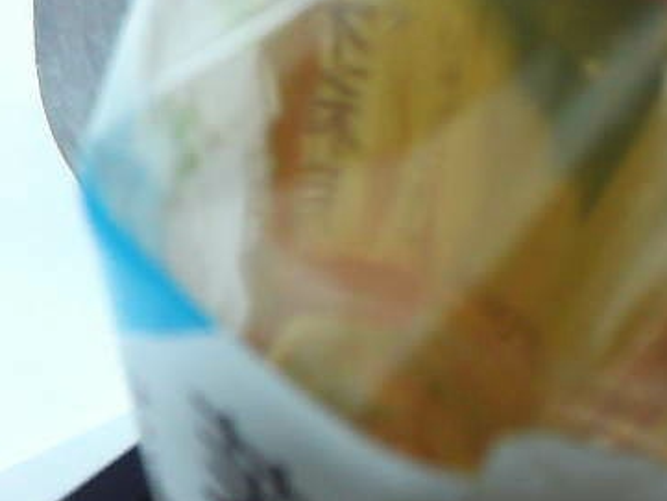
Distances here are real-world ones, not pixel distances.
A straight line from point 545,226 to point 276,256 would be 7 centimeters long.
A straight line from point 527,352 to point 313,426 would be 6 centimeters long.
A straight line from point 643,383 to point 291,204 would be 10 centimeters long.
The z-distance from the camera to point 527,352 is 20 centimeters.
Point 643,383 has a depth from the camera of 21 centimeters.
